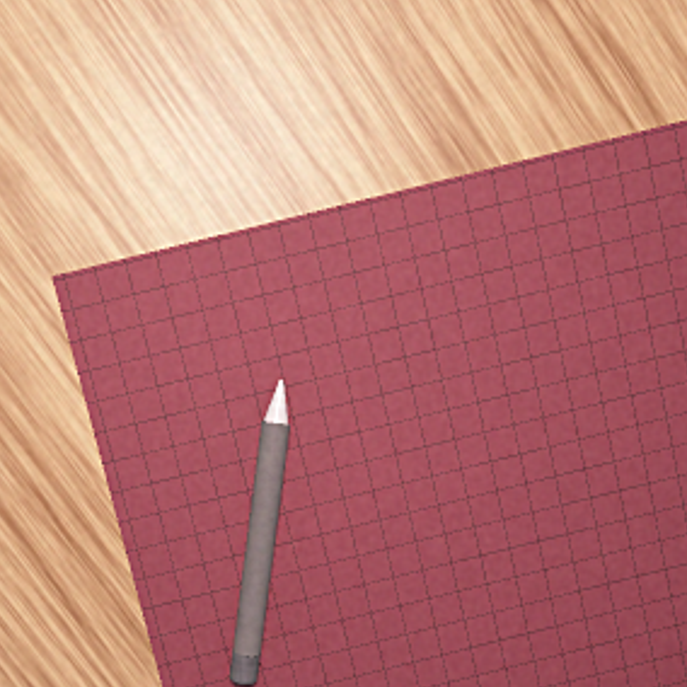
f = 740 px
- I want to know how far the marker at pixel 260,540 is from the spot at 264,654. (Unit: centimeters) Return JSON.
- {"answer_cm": 6.1}
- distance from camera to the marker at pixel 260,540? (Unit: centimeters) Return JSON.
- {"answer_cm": 33.5}
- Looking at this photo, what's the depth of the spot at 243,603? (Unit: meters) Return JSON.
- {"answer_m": 0.333}
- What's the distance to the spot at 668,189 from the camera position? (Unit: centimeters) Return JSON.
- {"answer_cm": 38.8}
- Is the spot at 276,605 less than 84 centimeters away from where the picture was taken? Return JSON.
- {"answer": true}
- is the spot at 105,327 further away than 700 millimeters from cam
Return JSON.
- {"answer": false}
